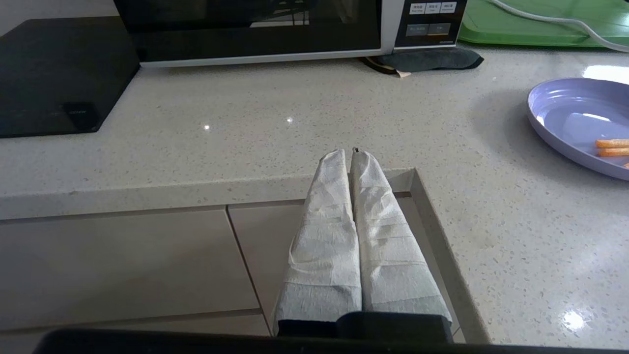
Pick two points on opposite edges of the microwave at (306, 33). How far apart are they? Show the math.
Actual size ≈ 48.3 cm
Edges: (129, 33), (458, 33)
Size in the image = 458 − 129 = 329 px
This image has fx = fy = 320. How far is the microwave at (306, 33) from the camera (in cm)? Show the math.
Distance = focal length × actual size ÷ size in the image = 320 × 48.3 ÷ 329 = 47.0 cm
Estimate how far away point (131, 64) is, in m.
0.537
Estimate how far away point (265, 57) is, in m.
0.478
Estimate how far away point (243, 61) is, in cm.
47.8
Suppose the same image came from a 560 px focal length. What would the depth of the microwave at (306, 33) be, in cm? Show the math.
Distance = focal length × actual size ÷ size in the image = 560 × 48.3 ÷ 329 = 82.2 cm
